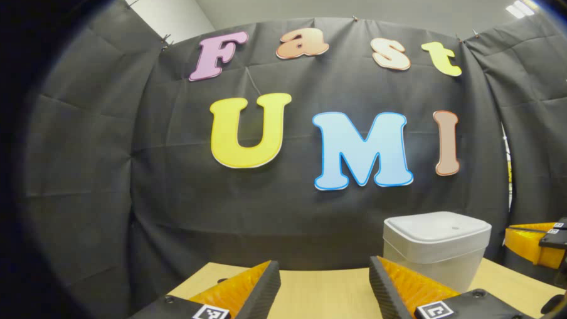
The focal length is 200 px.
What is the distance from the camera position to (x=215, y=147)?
2.007 ft

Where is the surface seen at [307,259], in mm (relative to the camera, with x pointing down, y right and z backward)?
(339, 61, -526)

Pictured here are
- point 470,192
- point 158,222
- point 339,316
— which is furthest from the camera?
point 158,222

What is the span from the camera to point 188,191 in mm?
618

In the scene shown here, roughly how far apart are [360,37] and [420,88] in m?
0.323

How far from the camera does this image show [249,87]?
0.630 meters

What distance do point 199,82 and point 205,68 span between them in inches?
2.97

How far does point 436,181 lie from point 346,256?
389 millimetres

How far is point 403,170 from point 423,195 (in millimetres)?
116

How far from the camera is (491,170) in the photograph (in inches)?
16.89

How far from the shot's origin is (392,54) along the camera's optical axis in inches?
22.29

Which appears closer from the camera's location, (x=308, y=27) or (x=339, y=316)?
(x=339, y=316)

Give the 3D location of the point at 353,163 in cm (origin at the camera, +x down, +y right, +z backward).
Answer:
(1.3, 19.4, -53.3)

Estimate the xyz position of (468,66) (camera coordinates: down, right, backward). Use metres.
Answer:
(-0.501, 0.755, -0.493)

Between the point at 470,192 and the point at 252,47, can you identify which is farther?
the point at 252,47

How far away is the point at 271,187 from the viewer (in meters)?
0.570

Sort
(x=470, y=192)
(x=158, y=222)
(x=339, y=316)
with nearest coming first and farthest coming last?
(x=339, y=316)
(x=470, y=192)
(x=158, y=222)

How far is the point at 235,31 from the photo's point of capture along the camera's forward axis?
0.700 m

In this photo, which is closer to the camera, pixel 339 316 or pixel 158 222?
pixel 339 316

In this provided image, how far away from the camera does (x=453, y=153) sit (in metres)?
0.477

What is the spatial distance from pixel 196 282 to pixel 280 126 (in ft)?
1.857

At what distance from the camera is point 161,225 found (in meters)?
0.631

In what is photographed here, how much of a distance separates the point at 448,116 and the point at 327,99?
426 millimetres
